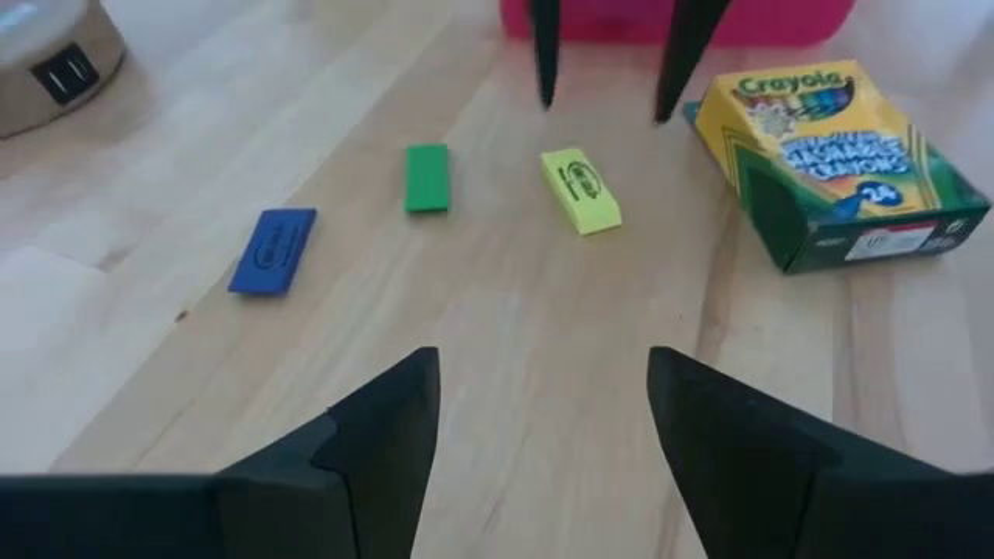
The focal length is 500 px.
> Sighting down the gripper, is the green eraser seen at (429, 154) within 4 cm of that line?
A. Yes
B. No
B
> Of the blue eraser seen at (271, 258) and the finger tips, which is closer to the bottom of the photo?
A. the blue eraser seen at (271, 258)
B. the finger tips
B
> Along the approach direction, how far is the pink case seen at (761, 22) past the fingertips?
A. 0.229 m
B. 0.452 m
A
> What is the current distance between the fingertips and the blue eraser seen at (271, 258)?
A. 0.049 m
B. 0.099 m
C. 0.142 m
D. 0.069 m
C
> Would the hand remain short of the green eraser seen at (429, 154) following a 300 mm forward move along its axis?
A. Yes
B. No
B
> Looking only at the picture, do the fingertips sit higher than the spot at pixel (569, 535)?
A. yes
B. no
A
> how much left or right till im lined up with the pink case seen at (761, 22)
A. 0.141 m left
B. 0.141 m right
B
